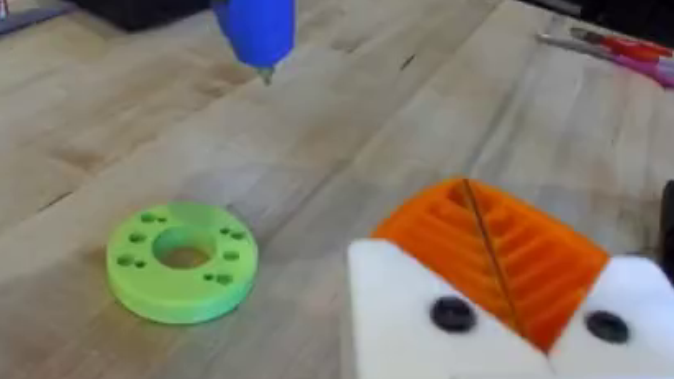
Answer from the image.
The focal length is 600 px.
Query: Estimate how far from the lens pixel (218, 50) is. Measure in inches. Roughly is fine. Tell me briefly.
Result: Pixel (218, 50) is at a depth of 24 in.
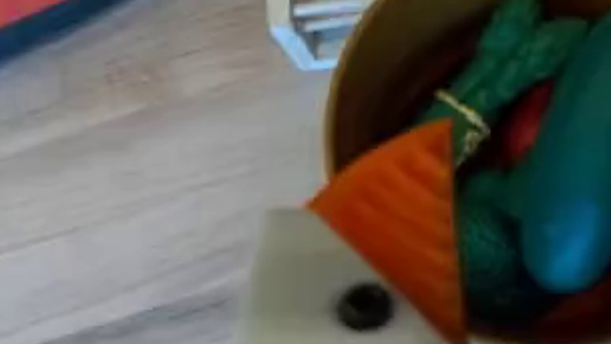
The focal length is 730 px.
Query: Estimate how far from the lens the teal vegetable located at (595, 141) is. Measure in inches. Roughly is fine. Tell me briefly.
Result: The teal vegetable located at (595, 141) is at a depth of 9 in.
